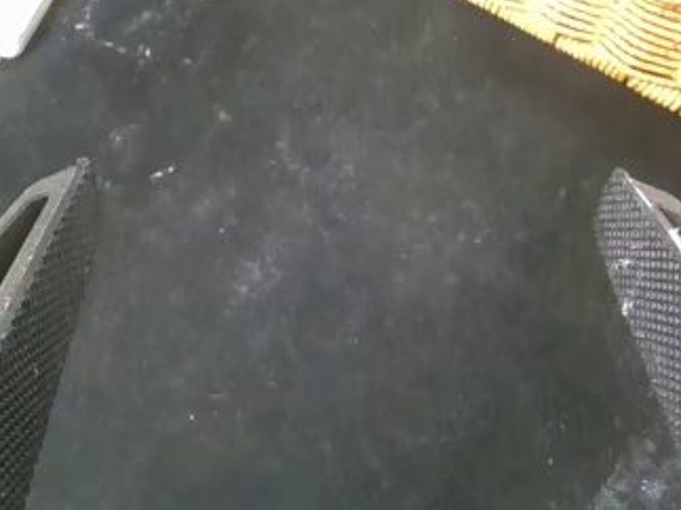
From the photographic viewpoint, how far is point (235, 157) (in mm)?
288

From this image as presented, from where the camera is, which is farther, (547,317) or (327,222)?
(327,222)

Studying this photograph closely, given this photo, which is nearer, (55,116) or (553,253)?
(553,253)

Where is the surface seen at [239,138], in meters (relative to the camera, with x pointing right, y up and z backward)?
(-0.044, 0.050, -0.291)

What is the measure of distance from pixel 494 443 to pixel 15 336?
18.1 cm

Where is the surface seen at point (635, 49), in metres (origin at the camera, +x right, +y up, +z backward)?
(0.107, 0.075, -0.251)

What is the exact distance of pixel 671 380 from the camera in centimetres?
10.2

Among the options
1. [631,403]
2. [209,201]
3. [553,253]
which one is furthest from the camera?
[209,201]

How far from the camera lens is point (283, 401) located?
249mm

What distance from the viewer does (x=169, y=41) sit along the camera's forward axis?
315 millimetres

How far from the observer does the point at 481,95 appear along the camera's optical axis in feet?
0.913

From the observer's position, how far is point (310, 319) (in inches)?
10.16

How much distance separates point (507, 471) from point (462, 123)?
0.431 ft

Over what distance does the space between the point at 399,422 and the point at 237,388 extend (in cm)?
6.0

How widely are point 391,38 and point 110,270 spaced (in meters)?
0.155

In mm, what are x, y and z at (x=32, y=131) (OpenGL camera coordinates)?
(-145, 58, -310)

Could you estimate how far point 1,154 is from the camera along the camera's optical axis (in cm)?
30.9

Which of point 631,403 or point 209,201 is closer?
point 631,403

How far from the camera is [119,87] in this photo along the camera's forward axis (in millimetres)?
311

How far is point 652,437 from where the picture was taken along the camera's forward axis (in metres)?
0.227

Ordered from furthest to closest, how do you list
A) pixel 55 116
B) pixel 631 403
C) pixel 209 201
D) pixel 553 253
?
pixel 55 116, pixel 209 201, pixel 553 253, pixel 631 403

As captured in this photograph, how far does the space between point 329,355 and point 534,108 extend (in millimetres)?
126

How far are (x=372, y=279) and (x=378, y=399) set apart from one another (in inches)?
1.74
